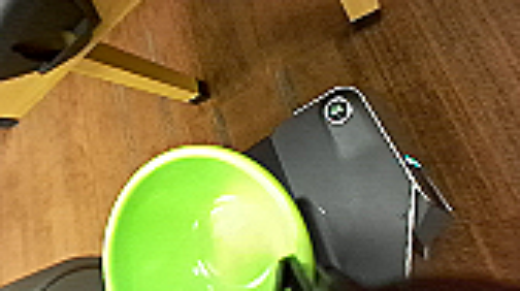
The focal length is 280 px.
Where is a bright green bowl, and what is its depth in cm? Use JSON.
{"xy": [205, 227], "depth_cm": 18.1}
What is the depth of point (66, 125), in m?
1.85
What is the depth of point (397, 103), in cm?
77.3
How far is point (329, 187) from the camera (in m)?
0.56
